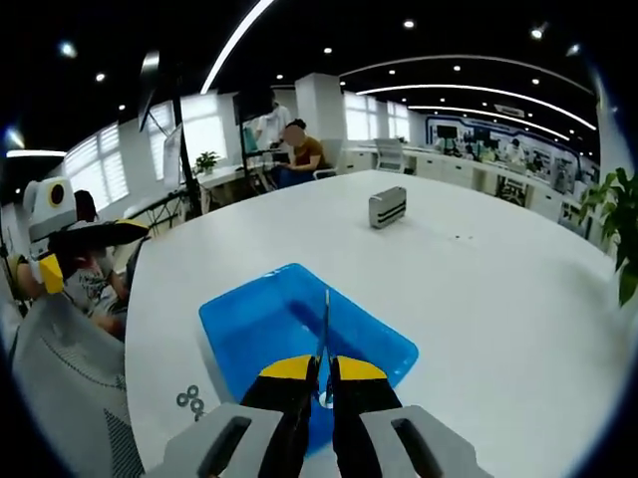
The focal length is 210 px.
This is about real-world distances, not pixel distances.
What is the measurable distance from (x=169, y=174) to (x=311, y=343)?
84.7cm

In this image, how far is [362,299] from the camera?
10.00 inches

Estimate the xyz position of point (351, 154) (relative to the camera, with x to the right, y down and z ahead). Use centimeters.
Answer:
(45.8, -153.4, 297.8)

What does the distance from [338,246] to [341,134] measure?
3.91 m

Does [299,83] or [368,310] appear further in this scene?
[299,83]

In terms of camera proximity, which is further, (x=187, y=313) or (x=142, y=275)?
(x=142, y=275)

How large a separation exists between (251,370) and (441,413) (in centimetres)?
17.6

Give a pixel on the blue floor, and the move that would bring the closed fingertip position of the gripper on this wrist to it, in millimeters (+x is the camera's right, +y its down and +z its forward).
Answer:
[250,329], offset (-83, 22, 90)

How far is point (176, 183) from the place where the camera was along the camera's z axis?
0.59 m

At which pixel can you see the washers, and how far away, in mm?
[195, 405], 133 mm

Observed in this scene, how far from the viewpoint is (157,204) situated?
54.4 cm

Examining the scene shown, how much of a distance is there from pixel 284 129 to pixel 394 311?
2082 mm

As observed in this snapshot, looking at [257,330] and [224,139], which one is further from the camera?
[224,139]

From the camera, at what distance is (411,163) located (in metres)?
2.45

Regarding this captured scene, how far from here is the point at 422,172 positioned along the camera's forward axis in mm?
2217

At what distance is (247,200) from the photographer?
0.72 meters

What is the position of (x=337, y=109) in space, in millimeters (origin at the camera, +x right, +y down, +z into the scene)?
(294, -2709, 3249)

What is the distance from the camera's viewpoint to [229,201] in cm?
245.9

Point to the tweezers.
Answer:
(325, 329)

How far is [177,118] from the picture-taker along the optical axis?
57.3cm
